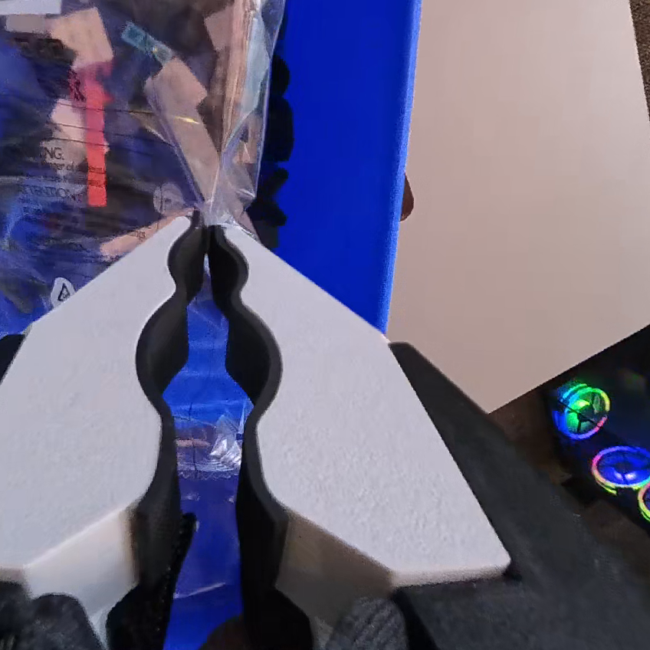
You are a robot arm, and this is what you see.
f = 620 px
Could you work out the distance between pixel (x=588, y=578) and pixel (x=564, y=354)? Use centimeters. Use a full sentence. Measured point to point, pixel (x=588, y=578) and pixel (x=564, y=354) are 39.6 cm apart.
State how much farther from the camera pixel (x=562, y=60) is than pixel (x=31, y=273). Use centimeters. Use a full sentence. Pixel (x=562, y=60) is more remote from the camera than pixel (x=31, y=273) by 18.6 cm.
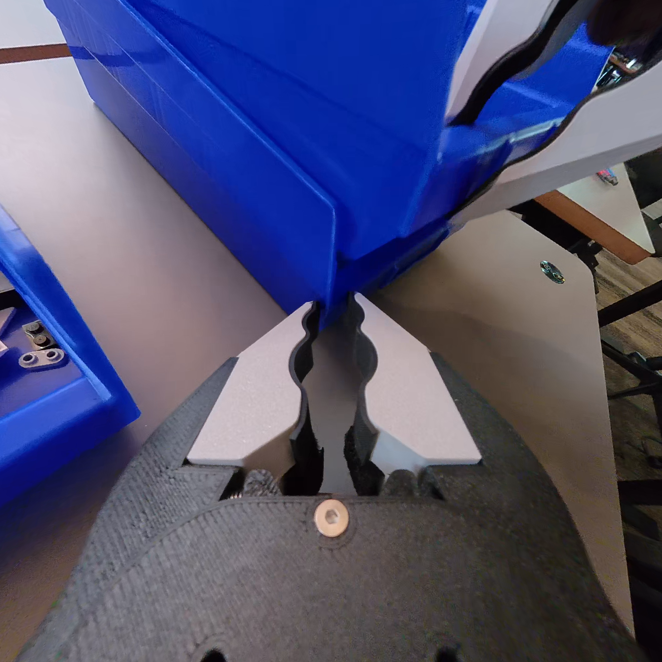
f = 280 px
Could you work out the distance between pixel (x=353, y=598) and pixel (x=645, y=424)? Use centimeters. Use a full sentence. Measured point to point, pixel (x=353, y=598) and pixel (x=645, y=424) are 221.0 cm apart.
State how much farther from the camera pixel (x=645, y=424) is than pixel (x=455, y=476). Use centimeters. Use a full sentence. Pixel (x=645, y=424) is more remote from the camera than pixel (x=455, y=476) by 139.1 cm.
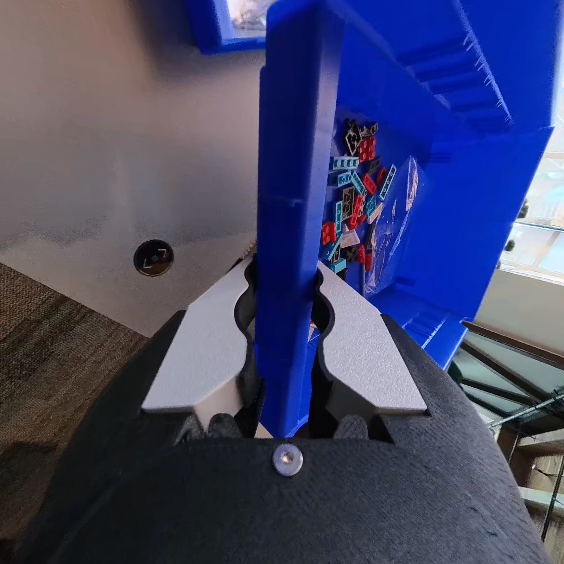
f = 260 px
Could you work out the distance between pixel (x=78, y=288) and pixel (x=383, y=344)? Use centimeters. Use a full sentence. Measured point to point, pixel (x=78, y=288) and pixel (x=383, y=344) are 22.6 cm apart.
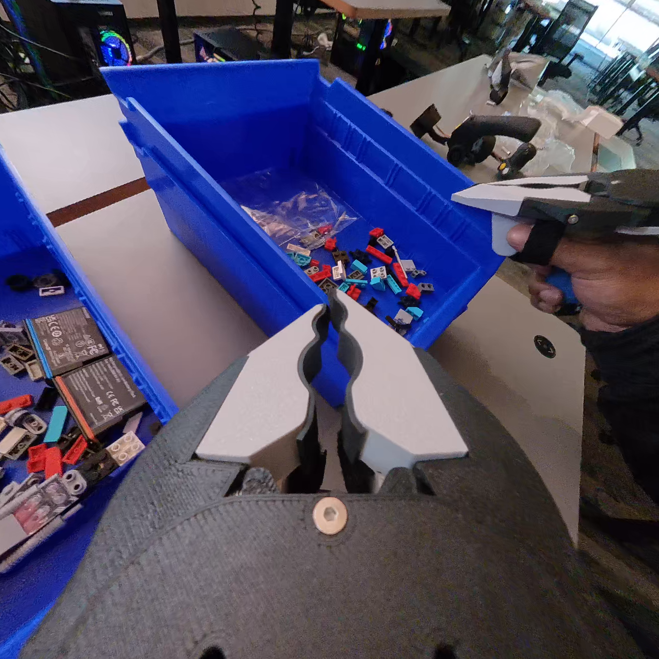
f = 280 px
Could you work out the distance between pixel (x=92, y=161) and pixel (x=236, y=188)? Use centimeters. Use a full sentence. Measured point to point, pixel (x=92, y=161) and pixel (x=236, y=188) are 16.8 cm apart.
